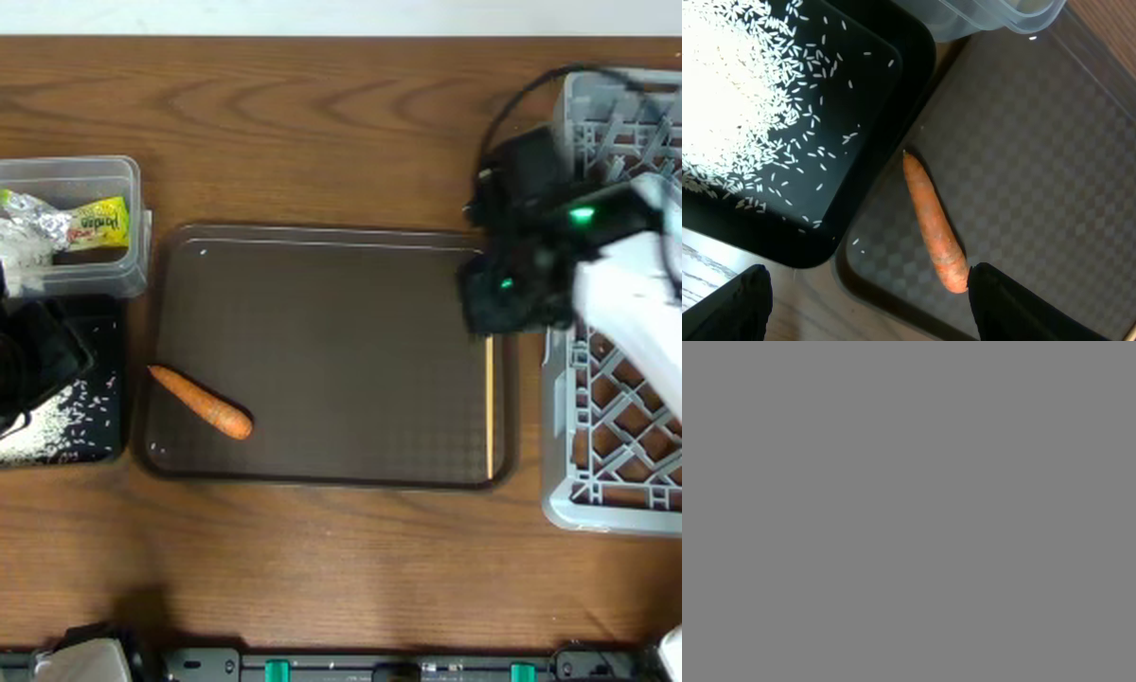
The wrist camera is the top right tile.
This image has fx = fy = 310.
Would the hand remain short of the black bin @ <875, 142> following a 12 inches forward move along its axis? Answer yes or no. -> no
